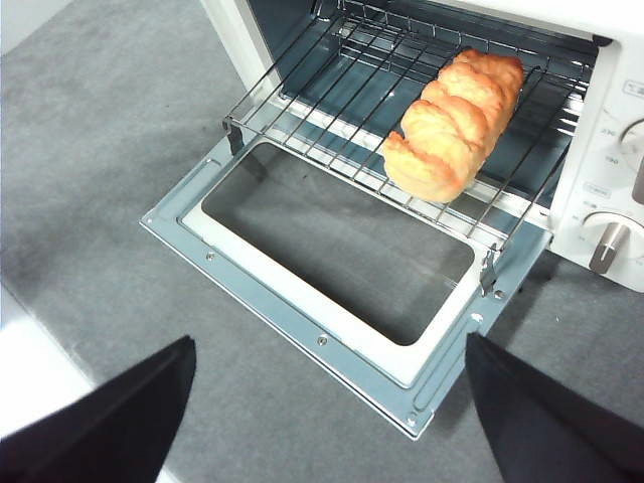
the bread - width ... 0.056 meters
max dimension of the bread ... 0.105 meters
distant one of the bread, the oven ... the oven
